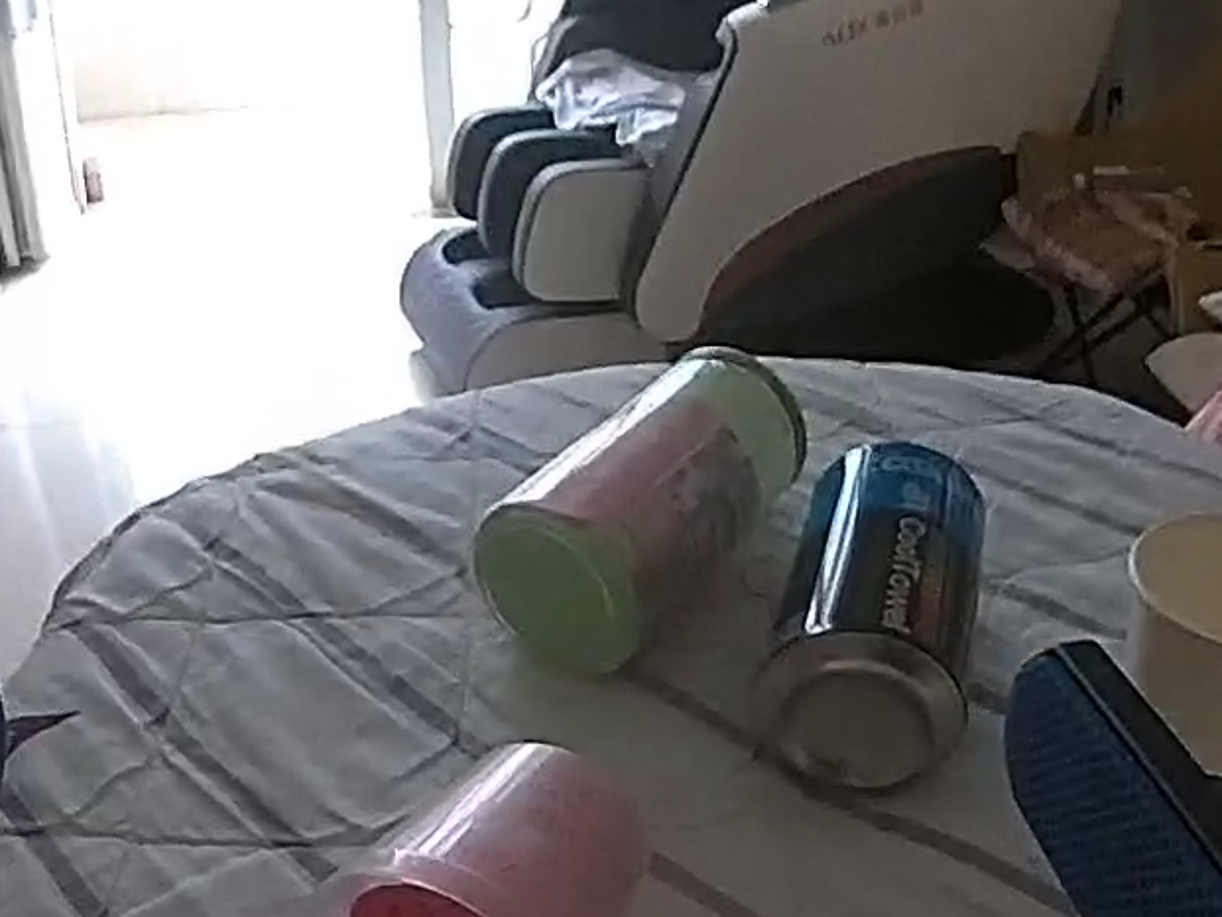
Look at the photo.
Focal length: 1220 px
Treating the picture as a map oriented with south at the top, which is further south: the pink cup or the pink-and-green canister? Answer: the pink-and-green canister
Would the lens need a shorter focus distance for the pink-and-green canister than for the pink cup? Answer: no
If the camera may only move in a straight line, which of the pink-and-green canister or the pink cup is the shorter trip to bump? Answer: the pink cup
